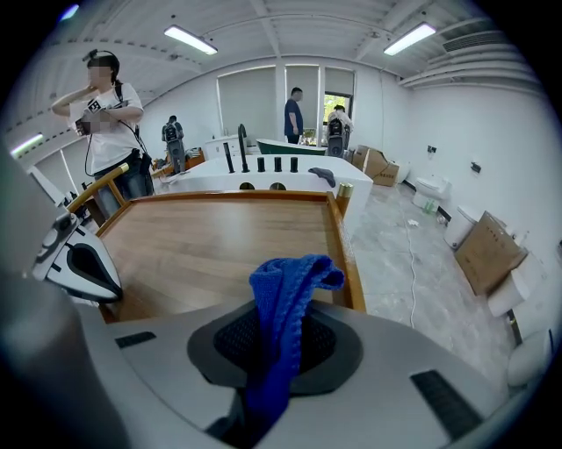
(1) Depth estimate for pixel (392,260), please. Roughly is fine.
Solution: 91 cm
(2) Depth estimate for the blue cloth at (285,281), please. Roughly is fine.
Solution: 8 cm
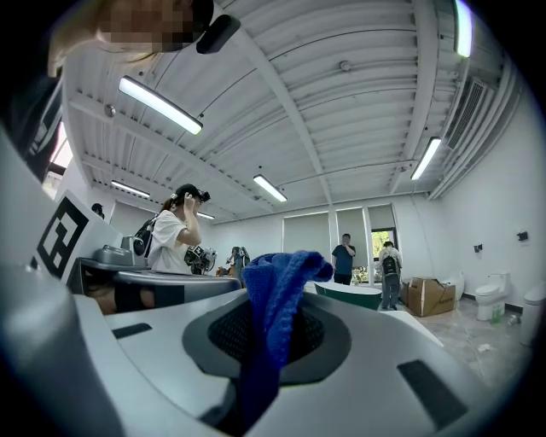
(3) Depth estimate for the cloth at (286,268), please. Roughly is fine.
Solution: 8 cm
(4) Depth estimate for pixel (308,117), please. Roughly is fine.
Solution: 141 cm
